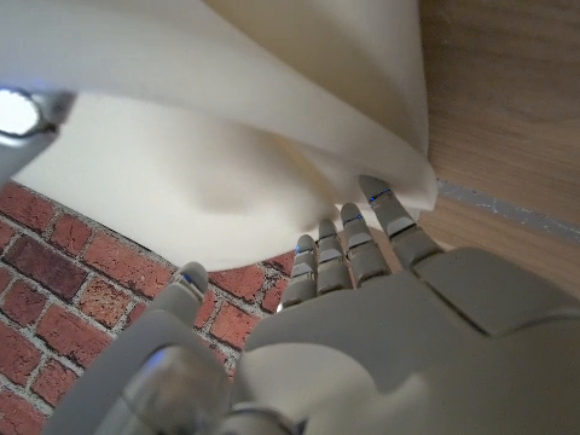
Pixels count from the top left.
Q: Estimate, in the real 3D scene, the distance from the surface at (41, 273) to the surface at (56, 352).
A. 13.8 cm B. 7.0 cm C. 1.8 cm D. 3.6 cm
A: A.
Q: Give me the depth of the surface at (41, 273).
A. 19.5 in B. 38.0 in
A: A.
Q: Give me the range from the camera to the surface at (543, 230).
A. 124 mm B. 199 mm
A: B.
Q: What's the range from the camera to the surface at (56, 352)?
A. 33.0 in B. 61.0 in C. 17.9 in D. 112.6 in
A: C.
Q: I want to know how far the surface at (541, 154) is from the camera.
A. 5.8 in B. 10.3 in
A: A.
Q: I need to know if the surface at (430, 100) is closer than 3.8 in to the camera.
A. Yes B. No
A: B.
